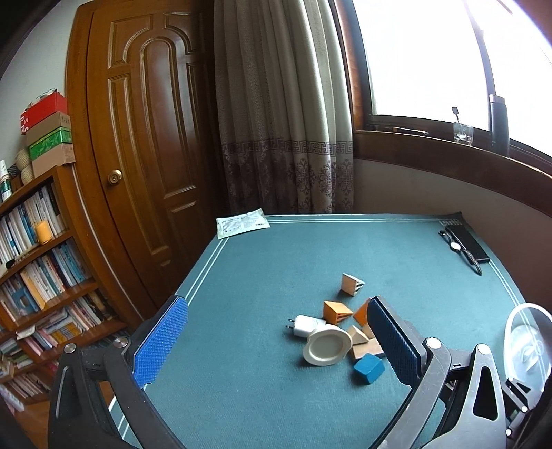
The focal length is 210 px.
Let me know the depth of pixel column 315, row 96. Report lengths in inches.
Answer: I'd say 24.6 in.
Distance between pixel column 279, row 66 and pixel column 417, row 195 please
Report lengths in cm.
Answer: It's about 71.1 cm.
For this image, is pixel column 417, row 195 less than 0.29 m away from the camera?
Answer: no
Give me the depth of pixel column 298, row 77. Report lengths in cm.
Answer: It's about 63.9 cm away.
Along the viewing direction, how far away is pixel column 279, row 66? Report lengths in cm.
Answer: Around 64.3 cm.
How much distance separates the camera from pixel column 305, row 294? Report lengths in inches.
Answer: It's roughly 14.6 in from the lens.
